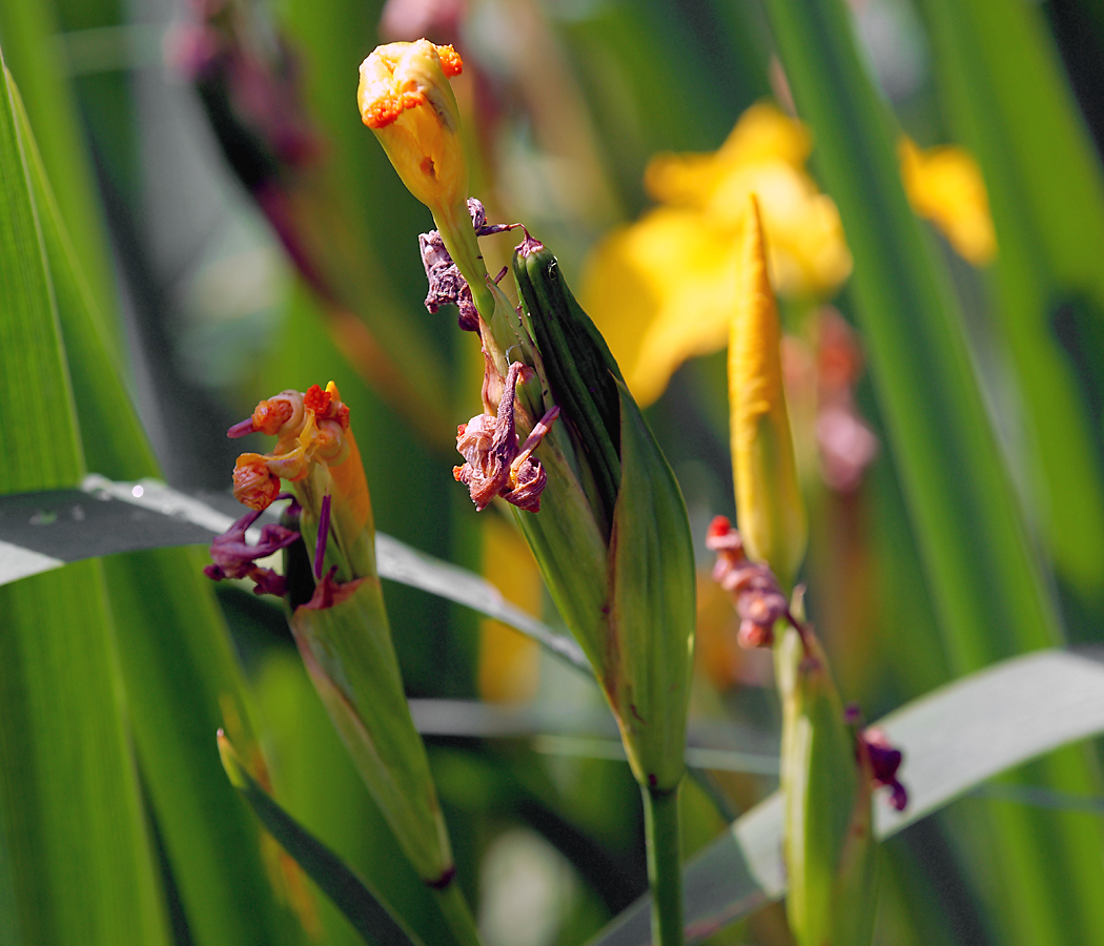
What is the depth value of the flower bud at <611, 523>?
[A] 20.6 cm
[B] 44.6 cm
A
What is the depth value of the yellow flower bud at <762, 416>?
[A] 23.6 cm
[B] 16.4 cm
A
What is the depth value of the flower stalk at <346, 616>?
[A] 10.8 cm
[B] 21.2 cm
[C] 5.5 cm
B
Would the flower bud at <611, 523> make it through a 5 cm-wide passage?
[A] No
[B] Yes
B
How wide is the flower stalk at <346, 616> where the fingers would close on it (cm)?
1.4 cm
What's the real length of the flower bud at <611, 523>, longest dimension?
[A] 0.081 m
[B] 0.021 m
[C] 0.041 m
A
